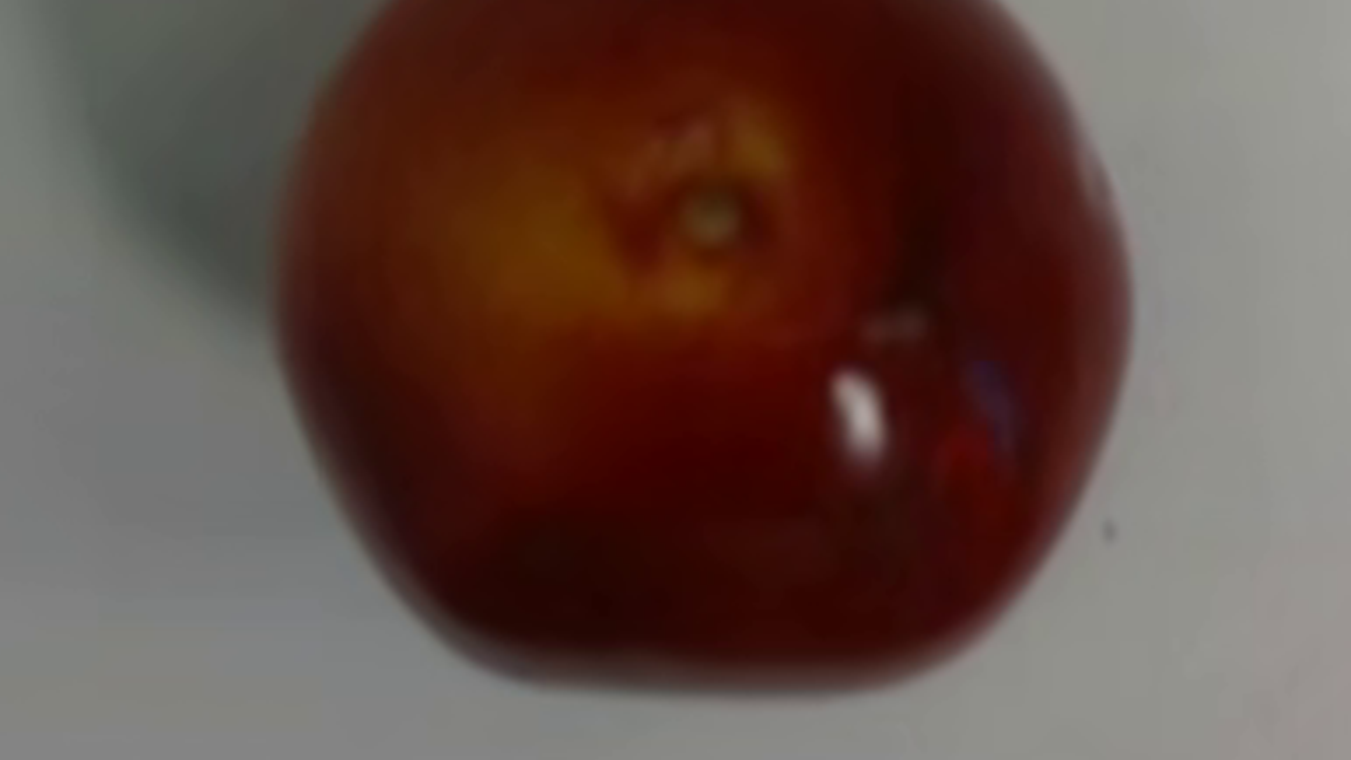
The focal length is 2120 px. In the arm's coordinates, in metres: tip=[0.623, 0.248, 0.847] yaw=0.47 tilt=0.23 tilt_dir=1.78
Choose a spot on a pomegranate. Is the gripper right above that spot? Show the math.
Pomegranate: at (705, 271)
Going straight down, the gripper lands at: (591, 437)
Error right in the image ≈ 0.008 m
Error up in the image ≈ 0.012 m
Image right, in the arm's axes = (cos(yaw), sin(yaw)) = (cos(0.47), sin(0.47)) = (0.892, 0.453)
Image up, in the arm's axes = (-sin(yaw), cos(yaw)) = (-0.453, 0.892)
Move = error right * image right + error up * image up = 0.008 * (0.892, 0.453) + 0.012 * (-0.453, 0.892) = (0.002, 0.014) m
Target = tip + move = (0.623, 0.248) + (0.002, 0.014) = (0.625, 0.262) m
Length of the move = sqrt(0.002^2 + 0.014^2) = 0.014 m
Lined up (within 0.02 m)? 0.014 < 0.02, so yes
